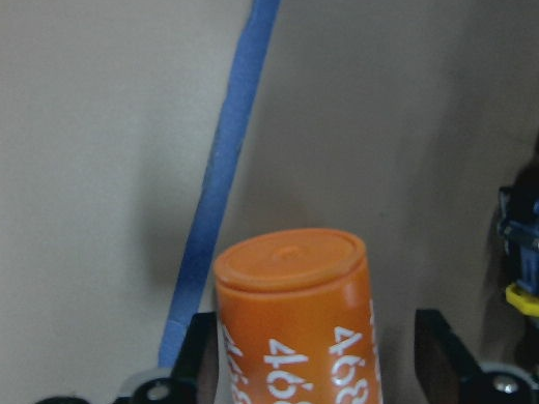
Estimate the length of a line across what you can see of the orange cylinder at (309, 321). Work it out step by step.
Actual span ~ 4.3 cm
Opposite edges: (223, 332), (372, 314)
Apparent span = sqrt((372 - 223)**2 + (332 - 314)**2) = 150 px
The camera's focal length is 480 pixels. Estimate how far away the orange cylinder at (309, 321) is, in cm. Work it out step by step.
Distance = focal length * actual span / apparent span = 480 * 4.3 / 150 = 13.8 cm
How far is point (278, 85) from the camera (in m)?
0.162
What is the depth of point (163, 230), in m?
0.168
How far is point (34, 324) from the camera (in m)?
0.171
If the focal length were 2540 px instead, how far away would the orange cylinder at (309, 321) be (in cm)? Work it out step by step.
Distance = focal length * actual span / apparent span = 2540 * 4.3 / 150 = 72.8 cm
